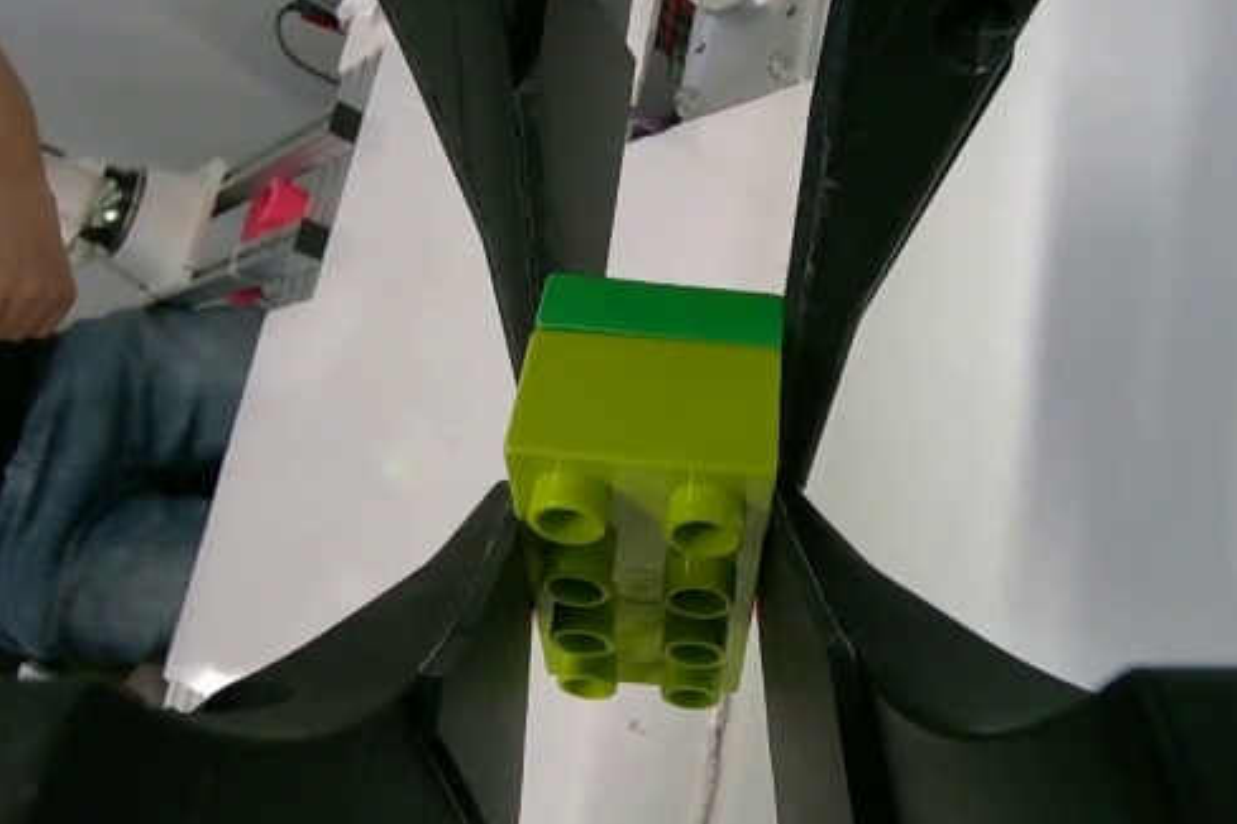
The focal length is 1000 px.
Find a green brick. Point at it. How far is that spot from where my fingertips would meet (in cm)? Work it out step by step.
Where the fingertips would meet: at (644, 516), depth ≈ 14.9 cm
Green brick: at (580, 302), depth ≈ 12.8 cm
Ahead = object depth − fingertip depth = 12.8 − 14.9 = -2.1 cm
Right of the fingertips ≈ -0.8 cm
Down from the fingertips ≈ -3.0 cm
Distance = √(ahead² + right² + down²) = √((-2.1)² + (-0.8)² + (-3.0)²) = 3.7 cm
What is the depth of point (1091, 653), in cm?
28.6
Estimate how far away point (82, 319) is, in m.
1.102
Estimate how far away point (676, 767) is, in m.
0.383
